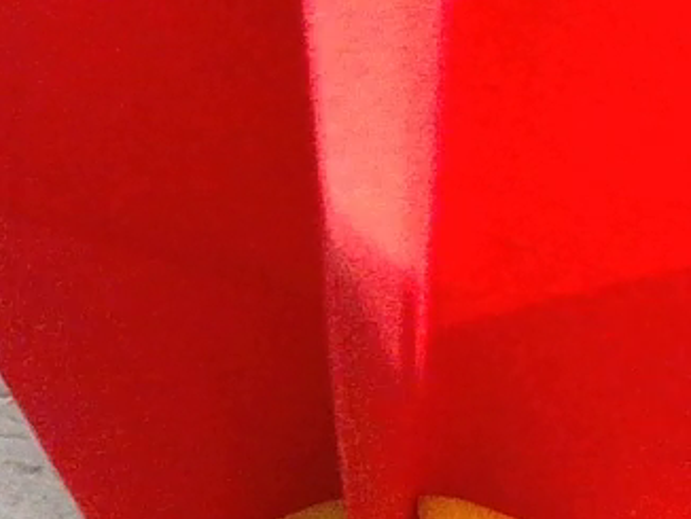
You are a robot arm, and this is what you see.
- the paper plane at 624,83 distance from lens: 6.8cm
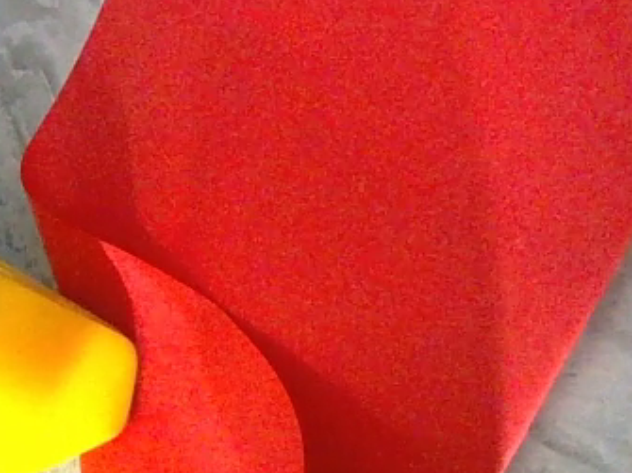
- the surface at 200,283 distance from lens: 10.8cm
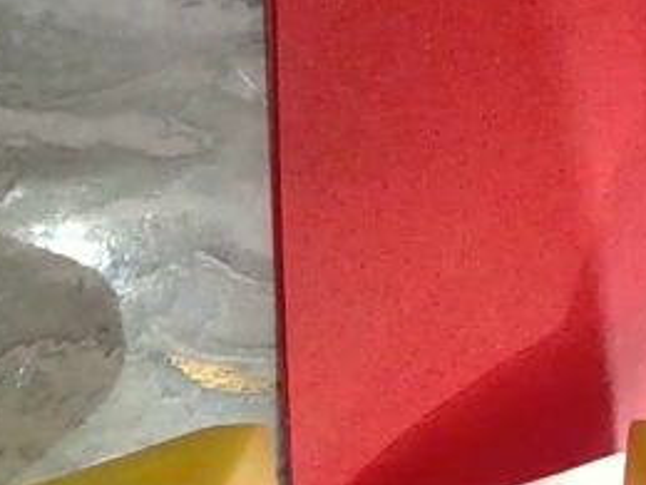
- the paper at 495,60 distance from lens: 11.3cm
